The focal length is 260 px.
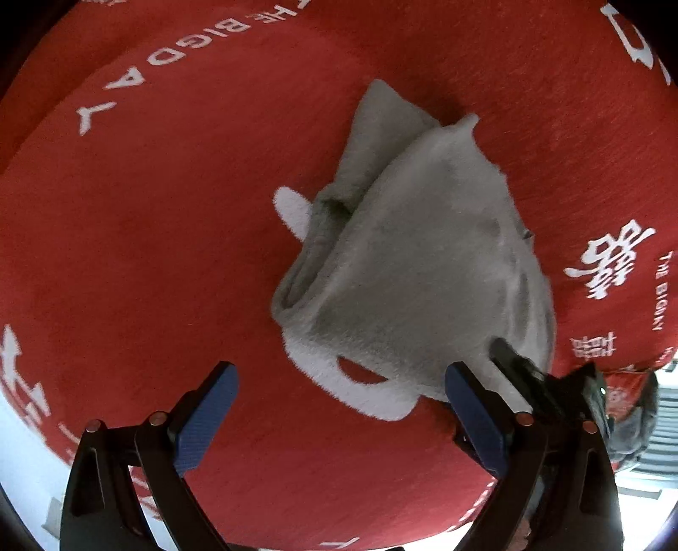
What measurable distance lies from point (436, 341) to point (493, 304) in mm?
83

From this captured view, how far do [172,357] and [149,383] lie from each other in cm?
2.2

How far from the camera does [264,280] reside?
0.139 m

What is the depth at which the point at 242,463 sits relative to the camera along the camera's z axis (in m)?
0.126

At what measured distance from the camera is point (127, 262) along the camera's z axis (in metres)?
0.103

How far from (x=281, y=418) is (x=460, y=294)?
0.542 feet

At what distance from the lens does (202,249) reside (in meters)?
0.124

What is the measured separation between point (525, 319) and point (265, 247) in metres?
0.299

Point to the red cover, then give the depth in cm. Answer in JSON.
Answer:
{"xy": [169, 212], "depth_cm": 11.5}

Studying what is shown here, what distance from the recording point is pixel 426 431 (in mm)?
192

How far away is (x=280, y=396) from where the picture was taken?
13.9 centimetres

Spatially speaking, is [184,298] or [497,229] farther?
[497,229]

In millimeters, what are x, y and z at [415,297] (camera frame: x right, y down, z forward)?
(53, 6, 179)

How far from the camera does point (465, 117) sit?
0.207 metres

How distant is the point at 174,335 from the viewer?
11.4cm

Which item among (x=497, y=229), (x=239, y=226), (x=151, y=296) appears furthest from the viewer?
(x=497, y=229)

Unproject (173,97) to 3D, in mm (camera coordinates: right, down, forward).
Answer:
(-114, -131, 114)

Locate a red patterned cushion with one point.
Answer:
[627, 390]

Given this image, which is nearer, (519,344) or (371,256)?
(371,256)

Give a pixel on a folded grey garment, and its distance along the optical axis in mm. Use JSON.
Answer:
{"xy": [423, 271], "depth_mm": 184}
